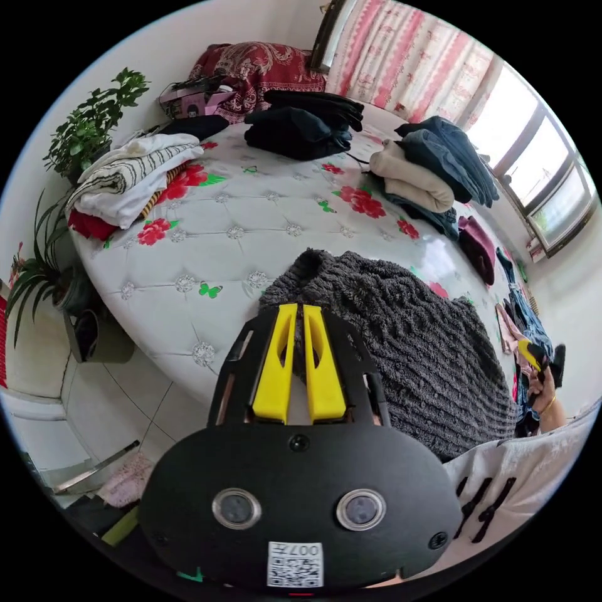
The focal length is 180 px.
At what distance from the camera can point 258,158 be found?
0.466 metres

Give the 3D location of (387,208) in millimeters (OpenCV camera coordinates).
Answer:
(282, -322, 496)

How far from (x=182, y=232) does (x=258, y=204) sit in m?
0.184

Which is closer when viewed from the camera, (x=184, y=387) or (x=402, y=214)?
(x=184, y=387)

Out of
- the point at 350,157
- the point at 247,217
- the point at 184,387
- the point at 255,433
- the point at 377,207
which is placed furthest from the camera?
the point at 350,157

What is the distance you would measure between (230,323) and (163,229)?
0.276m

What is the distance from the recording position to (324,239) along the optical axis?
0.370 meters

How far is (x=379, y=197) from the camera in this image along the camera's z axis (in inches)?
20.27

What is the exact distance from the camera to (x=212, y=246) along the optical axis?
306 mm

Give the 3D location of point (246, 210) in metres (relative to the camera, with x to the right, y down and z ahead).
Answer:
(-0.128, -0.218, 0.359)

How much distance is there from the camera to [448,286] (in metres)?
0.427

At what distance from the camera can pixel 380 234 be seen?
1.399ft

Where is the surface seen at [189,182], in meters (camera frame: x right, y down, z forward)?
(-0.318, -0.344, 0.362)

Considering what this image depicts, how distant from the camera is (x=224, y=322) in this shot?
0.839ft

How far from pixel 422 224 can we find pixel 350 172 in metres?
0.335

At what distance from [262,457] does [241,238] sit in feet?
1.164

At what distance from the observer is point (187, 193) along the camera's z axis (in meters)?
0.347

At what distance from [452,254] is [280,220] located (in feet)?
2.091

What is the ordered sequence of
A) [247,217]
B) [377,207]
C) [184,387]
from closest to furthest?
[184,387], [247,217], [377,207]

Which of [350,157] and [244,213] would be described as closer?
[244,213]

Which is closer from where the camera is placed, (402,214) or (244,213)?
(244,213)

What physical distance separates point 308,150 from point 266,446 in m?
0.716

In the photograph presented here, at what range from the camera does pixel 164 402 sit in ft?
2.717
